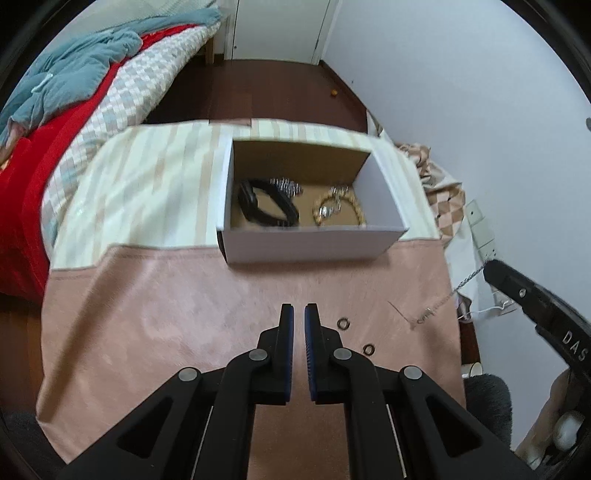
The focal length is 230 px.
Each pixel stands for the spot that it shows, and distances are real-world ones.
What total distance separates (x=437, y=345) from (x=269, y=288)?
0.759ft

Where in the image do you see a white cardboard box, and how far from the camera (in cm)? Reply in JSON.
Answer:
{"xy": [314, 246], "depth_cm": 21.9}

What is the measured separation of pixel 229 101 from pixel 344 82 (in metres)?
0.98

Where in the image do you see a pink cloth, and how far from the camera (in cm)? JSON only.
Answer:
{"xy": [166, 314], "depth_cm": 19.6}

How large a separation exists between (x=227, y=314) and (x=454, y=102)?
1.09m

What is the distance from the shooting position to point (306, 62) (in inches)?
67.98

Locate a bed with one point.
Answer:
(55, 111)

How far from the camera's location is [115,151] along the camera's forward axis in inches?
10.29

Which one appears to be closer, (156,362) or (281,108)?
(156,362)

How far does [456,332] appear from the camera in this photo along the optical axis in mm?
253

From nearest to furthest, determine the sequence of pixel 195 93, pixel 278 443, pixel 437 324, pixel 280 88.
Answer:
pixel 278 443 < pixel 437 324 < pixel 195 93 < pixel 280 88

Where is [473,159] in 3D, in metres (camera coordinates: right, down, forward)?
(0.689, -0.355, 0.633)

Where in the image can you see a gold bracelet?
(338,209)

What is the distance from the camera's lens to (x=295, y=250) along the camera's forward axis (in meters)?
0.22

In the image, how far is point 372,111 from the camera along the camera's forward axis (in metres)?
1.22

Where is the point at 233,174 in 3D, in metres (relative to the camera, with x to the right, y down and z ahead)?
(-0.078, -0.092, 0.257)

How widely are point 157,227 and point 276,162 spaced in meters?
0.16

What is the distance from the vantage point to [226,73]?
133.7 cm

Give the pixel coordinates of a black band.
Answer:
(264,205)

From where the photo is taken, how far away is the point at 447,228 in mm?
646

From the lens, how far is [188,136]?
0.30 m

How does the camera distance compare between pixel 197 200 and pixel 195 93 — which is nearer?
pixel 197 200
